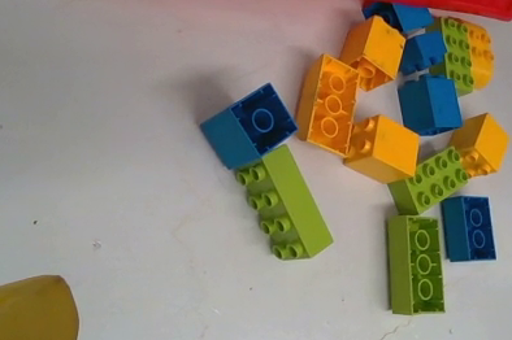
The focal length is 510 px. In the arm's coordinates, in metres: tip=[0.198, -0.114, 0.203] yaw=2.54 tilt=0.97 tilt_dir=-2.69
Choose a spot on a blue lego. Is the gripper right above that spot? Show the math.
Blue lego: pixel (257, 123)
Going straight down, the gripper lands at: (91, 299)
Error right in the image ≈ 0.067 m
Error up in the image ≈ 0.091 m
Image right, in the arm's axes = (cos(yaw), sin(yaw)) = (cos(2.54), sin(2.54)) = (-0.824, 0.566)
Image up, in the arm's axes = (-sin(yaw), cos(yaw)) = (-0.566, -0.824)
Move = error right × image right + error up × image up = 0.067 × (-0.824, 0.566) + 0.091 × (-0.566, -0.824) = (-0.107, -0.037) m
Target = tip + move = (0.198, -0.114) + (-0.107, -0.037) = (0.091, -0.151) m
Length of the move = √((-0.107)² + (-0.037)²) = 0.113 m
Lined up (within 0.02 m)? 0.113 ≥ 0.02, so no
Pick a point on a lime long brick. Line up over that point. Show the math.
Lime long brick: pixel (281, 196)
Going straight down, the gripper lands at: (91, 299)
Error right in the image ≈ 0.084 m
Error up in the image ≈ 0.053 m
Image right, in the arm's axes = (cos(yaw), sin(yaw)) = (cos(2.54), sin(2.54)) = (-0.824, 0.566)
Image up, in the arm's axes = (-sin(yaw), cos(yaw)) = (-0.566, -0.824)
Move = error right × image right + error up × image up = 0.084 × (-0.824, 0.566) + 0.053 × (-0.566, -0.824) = (-0.099, 0.004) m
Target = tip + move = (0.198, -0.114) + (-0.099, 0.004) = (0.099, -0.110) m
Length of the move = √((-0.099)² + 0.004²) = 0.099 m
Lined up to begin with (within 0.02 m)? 0.099 ≥ 0.02, so no
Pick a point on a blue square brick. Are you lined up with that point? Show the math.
Blue square brick: pixel (430, 110)
Going straight down, the gripper lands at: (91, 299)
Error right in the image ≈ 0.208 m
Error up in the image ≈ 0.128 m
Image right, in the arm's axes = (cos(yaw), sin(yaw)) = (cos(2.54), sin(2.54)) = (-0.824, 0.566)
Image up, in the arm's axes = (-sin(yaw), cos(yaw)) = (-0.566, -0.824)
Move = error right × image right + error up × image up = 0.208 × (-0.824, 0.566) + 0.128 × (-0.566, -0.824) = (-0.244, 0.012) m
Target = tip + move = (0.198, -0.114) + (-0.244, 0.012) = (-0.046, -0.102) m
Length of the move = √((-0.244)² + 0.012²) = 0.244 m
Lined up (within 0.02 m)? 0.244 ≥ 0.02, so no
